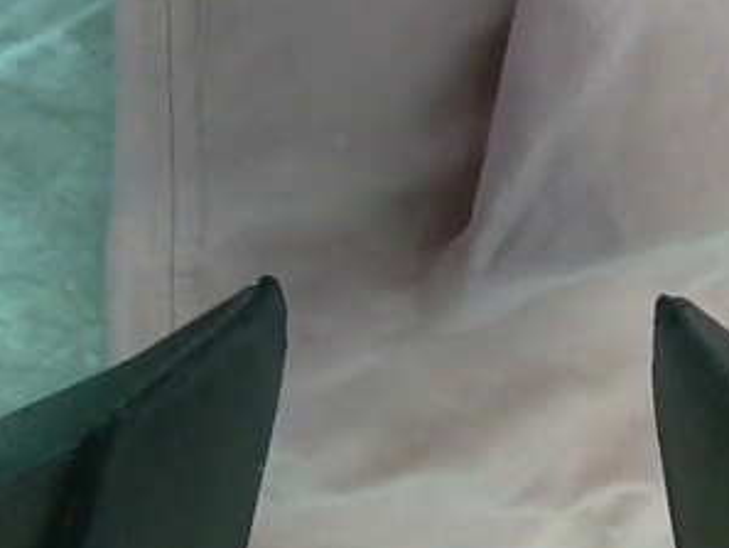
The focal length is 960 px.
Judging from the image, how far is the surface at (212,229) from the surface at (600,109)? approx. 75 mm
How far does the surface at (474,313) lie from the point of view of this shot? approx. 208 mm
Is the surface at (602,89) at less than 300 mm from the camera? yes
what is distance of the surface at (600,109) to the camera approx. 169 mm
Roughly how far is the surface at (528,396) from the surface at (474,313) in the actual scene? approx. 32 mm
